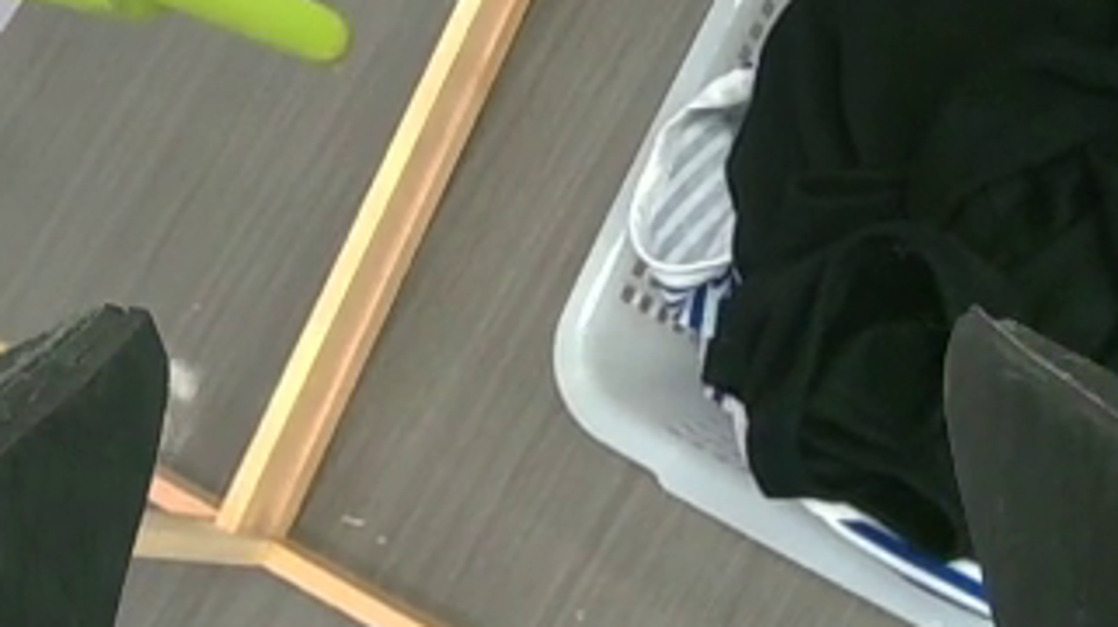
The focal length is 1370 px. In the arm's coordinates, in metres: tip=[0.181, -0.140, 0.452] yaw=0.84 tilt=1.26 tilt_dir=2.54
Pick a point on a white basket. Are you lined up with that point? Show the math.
White basket: at (632, 374)
Going straight down, the gripper lands at: (922, 555)
Error right in the picture ≈ -0.107 m
Error up in the picture ≈ 0.072 m
Picture right, in the arm's axes = (cos(yaw), sin(yaw)) = (cos(0.84), sin(0.84)) = (0.667, 0.745)
Picture up, in the arm's axes = (-sin(yaw), cos(yaw)) = (-0.745, 0.667)
Move = error right × picture right + error up × picture up = -0.107 × (0.667, 0.745) + 0.072 × (-0.745, 0.667) = (-0.125, -0.032) m
Target = tip + move = (0.181, -0.140) + (-0.125, -0.032) = (0.056, -0.172) m
Distance to move = √((-0.125)² + (-0.032)²) = 0.129 m
Lined up (within 0.02 m)? 0.129 ≥ 0.02, so no
